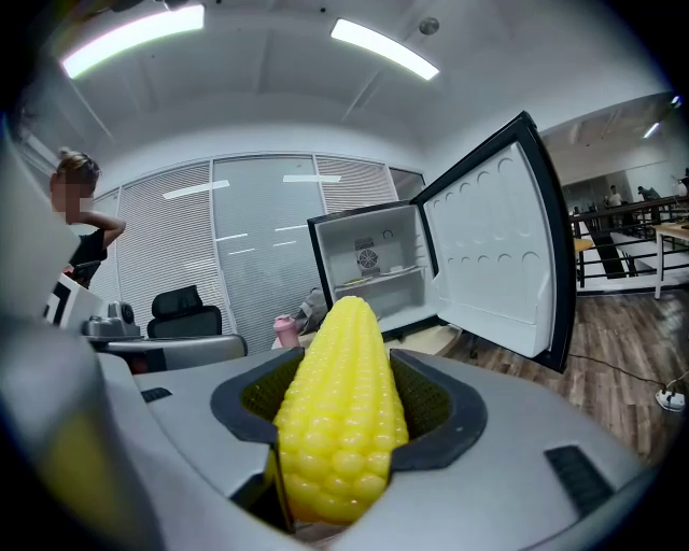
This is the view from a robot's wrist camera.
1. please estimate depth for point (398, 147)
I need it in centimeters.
228.3 centimeters.
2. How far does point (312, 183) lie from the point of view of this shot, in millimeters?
1643 millimeters.
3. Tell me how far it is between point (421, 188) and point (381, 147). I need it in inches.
38.9 inches.
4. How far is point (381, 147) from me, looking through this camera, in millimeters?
2129 millimeters.
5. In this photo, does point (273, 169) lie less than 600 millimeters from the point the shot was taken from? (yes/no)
No.
